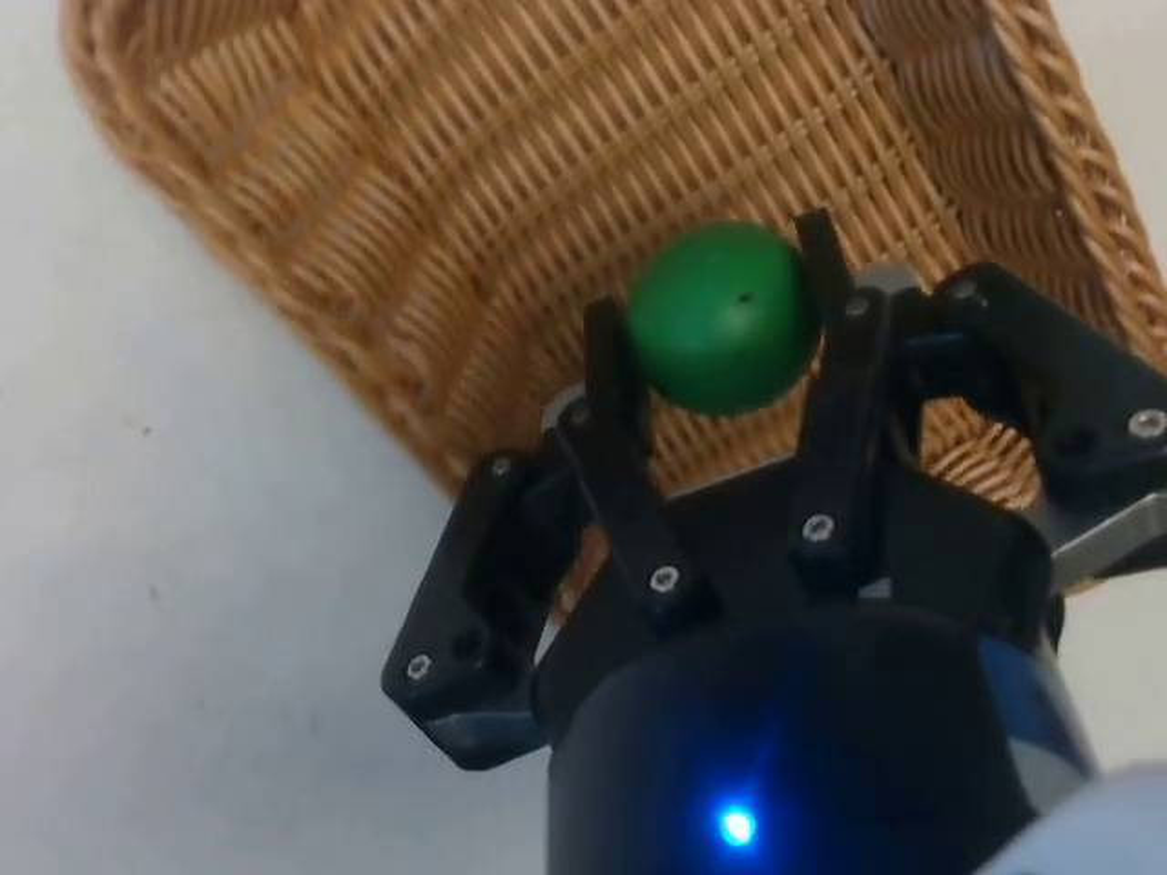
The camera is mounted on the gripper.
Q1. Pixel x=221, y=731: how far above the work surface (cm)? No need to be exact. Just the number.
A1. 0

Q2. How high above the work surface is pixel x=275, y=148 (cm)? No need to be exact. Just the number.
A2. 3

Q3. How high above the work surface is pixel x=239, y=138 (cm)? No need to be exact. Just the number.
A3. 4

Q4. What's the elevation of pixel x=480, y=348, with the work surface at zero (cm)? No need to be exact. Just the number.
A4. 3

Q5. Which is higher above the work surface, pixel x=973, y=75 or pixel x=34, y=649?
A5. pixel x=973, y=75

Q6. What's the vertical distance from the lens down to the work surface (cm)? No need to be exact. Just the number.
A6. 31

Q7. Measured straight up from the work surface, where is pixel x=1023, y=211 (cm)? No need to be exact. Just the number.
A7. 4

